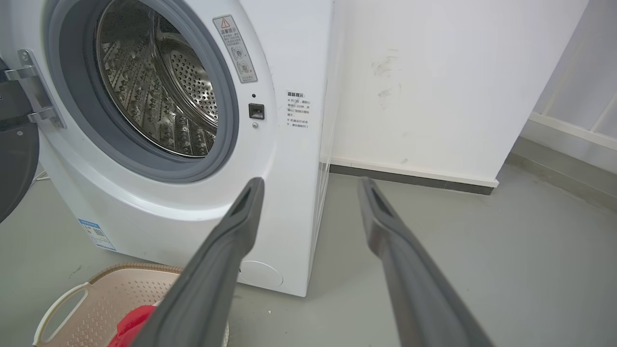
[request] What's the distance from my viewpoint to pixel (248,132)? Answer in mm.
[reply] about 372 mm
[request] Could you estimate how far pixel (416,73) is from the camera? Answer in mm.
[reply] about 793 mm
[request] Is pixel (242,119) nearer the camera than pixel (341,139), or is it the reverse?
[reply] pixel (242,119)
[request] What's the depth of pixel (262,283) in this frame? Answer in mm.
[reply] about 581 mm
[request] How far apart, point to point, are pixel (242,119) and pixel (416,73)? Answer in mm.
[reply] about 682 mm
